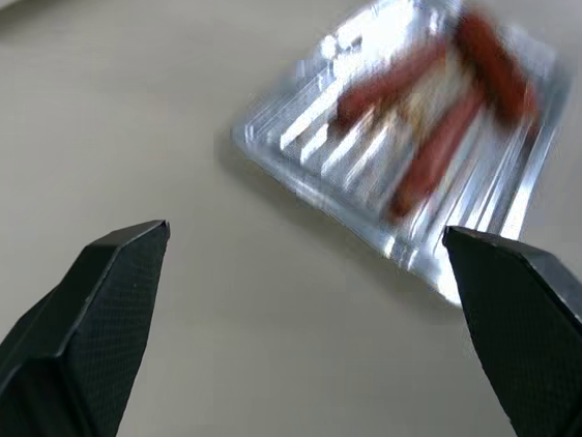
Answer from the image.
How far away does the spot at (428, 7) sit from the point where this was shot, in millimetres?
288 mm
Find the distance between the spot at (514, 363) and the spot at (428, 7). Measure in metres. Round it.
0.28 m
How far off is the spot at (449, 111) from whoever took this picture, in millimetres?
240 mm
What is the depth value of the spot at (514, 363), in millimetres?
74 mm
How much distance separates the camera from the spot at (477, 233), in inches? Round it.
4 in
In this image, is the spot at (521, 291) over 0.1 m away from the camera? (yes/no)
no
